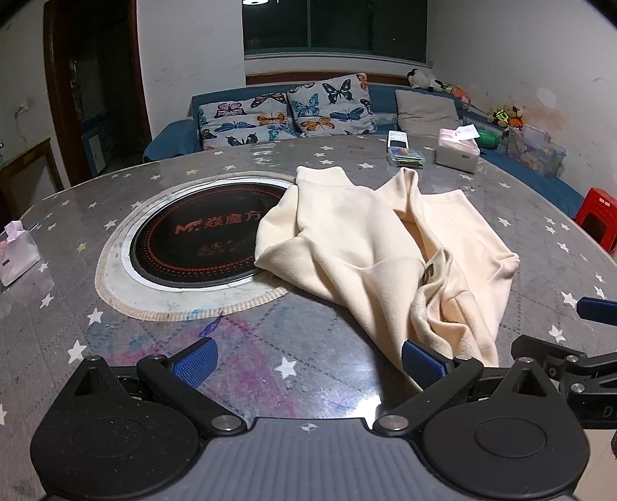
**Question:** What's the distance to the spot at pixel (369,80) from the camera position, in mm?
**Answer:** The camera is 2079 millimetres from the spot at pixel (369,80).

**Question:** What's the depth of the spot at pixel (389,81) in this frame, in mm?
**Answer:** That's 2118 millimetres.

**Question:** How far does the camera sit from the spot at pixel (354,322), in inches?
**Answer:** 8.7 inches from the camera.

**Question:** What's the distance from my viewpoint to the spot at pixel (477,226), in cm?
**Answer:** The camera is 31.1 centimetres from the spot at pixel (477,226).

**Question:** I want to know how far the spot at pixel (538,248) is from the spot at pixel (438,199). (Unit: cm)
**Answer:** Just about 16.1 centimetres.

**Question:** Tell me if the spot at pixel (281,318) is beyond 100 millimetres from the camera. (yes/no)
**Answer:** Yes.

